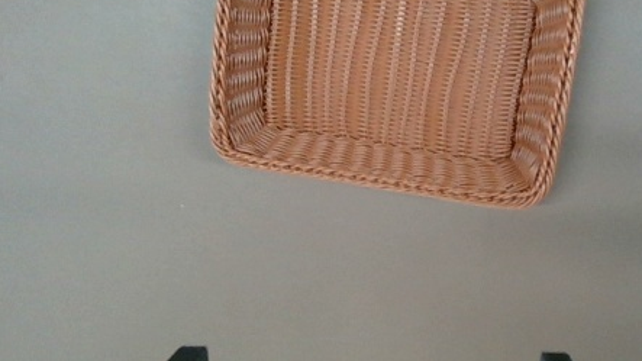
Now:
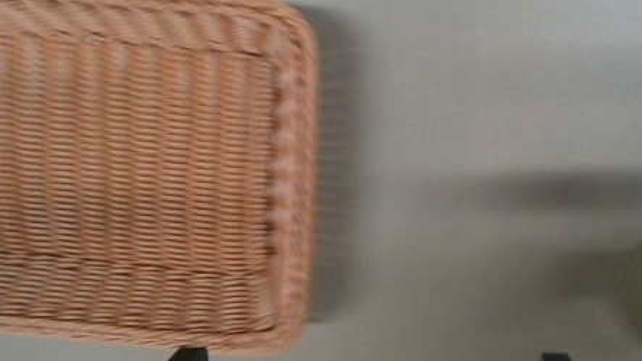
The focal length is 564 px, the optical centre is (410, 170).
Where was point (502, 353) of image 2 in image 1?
out of view
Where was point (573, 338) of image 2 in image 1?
out of view
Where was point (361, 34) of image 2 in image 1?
out of view
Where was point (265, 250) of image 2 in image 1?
[507, 142]
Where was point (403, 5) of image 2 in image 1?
out of view
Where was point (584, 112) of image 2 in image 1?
out of view
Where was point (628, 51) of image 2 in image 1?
out of view
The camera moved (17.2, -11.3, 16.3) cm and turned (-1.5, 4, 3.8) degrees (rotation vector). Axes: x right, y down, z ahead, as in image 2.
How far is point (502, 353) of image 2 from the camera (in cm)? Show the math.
Same point in image 1: out of view, so can't triangulate
Estimated depth ≈ 47.1 cm
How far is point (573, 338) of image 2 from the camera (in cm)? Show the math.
Same point in image 1: out of view, so can't triangulate
Estimated depth ≈ 47.0 cm
